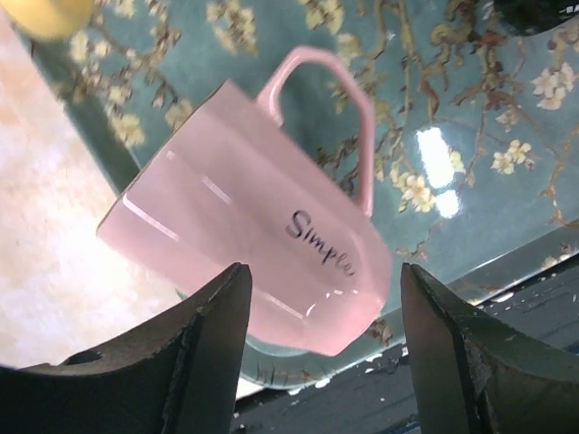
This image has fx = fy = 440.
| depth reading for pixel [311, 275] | 16.6 cm. |
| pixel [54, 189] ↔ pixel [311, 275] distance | 14.8 cm. |
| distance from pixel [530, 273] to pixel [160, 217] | 20.8 cm. |
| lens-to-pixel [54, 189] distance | 23.2 cm. |
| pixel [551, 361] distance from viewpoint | 6.7 cm. |
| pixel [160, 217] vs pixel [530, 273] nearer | Pixel [160, 217]. |
